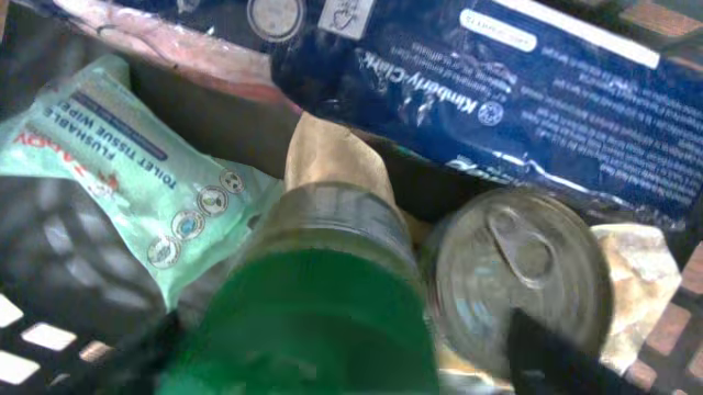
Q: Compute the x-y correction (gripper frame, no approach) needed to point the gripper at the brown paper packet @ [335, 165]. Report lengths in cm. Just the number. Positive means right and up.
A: [-0.5, 2.5]
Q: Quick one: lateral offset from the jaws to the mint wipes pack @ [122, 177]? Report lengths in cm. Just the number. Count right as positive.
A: -9.7
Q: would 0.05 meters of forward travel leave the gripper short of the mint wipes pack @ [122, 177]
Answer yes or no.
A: Yes.
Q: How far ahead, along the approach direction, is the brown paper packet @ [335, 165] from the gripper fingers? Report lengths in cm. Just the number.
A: 5.7
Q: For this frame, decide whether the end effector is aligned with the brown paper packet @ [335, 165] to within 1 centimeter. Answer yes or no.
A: No.
